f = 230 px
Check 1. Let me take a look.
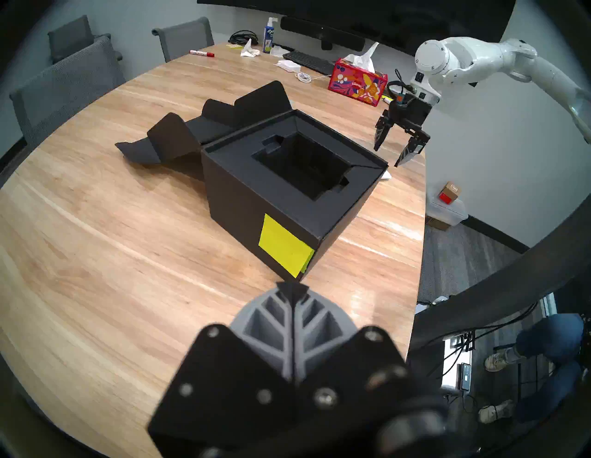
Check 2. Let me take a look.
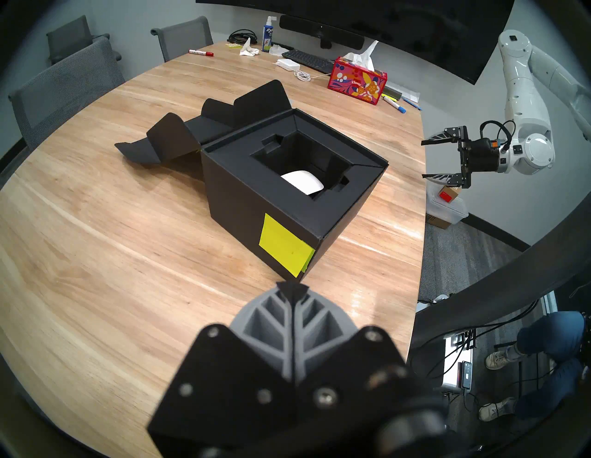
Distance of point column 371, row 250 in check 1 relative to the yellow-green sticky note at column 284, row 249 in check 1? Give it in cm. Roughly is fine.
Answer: 22 centimeters
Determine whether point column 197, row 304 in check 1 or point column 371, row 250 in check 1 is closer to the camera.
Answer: point column 197, row 304 in check 1
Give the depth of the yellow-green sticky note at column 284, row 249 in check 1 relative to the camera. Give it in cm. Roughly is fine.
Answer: 32 centimeters
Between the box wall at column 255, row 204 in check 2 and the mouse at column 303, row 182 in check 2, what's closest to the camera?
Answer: the box wall
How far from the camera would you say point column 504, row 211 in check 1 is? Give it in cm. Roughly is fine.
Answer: 154 centimeters
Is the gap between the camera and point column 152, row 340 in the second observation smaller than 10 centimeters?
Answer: no
